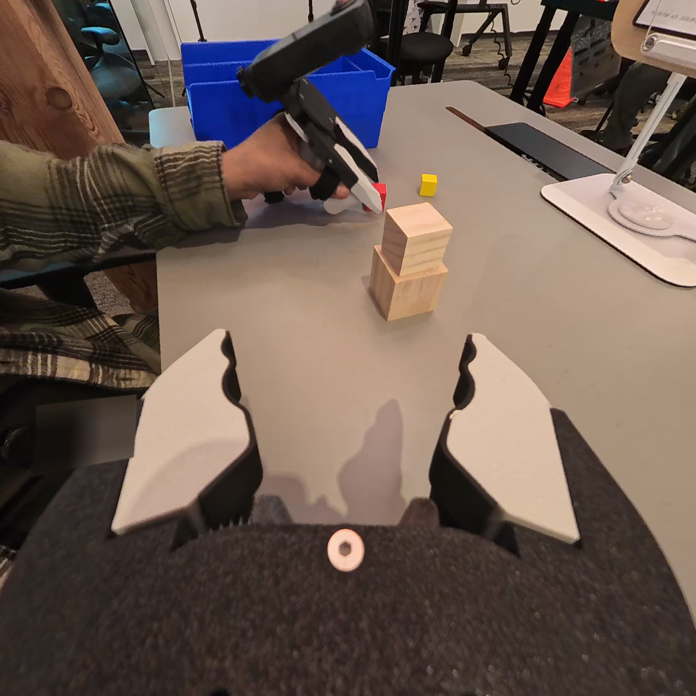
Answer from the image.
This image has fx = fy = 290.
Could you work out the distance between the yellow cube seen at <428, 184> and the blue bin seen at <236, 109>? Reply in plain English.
~27.6 cm
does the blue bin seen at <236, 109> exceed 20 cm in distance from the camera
yep
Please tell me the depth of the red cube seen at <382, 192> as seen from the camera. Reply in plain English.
Around 37.5 cm.
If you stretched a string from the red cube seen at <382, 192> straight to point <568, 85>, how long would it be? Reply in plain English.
Roughly 379.1 cm in a straight line.
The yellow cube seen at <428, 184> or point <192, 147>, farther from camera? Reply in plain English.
Probably the yellow cube seen at <428, 184>.
